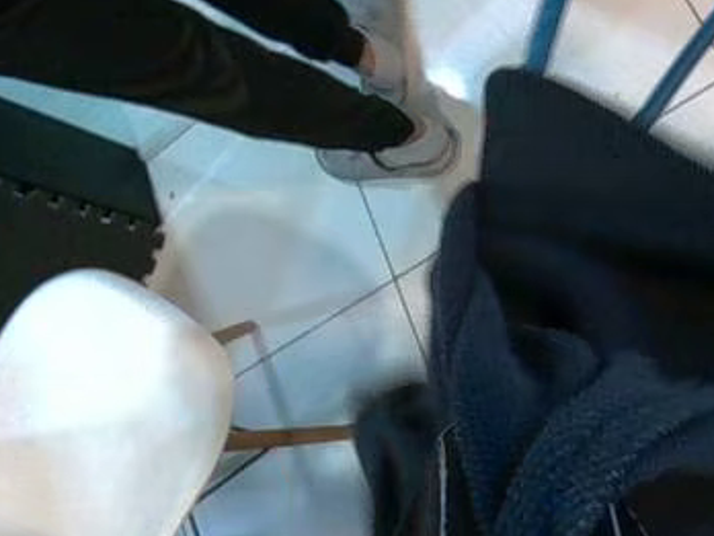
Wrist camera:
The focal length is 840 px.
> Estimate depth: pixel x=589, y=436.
The z-distance from the camera to pixel x=589, y=436 is 8.0 centimeters.
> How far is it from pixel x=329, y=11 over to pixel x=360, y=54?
Pixel x=329, y=11 and pixel x=360, y=54 sit about 8.2 centimeters from each other.
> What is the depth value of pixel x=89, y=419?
The range from the camera to pixel x=89, y=419 is 94.6 centimeters.
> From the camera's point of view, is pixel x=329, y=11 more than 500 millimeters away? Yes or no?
Yes.
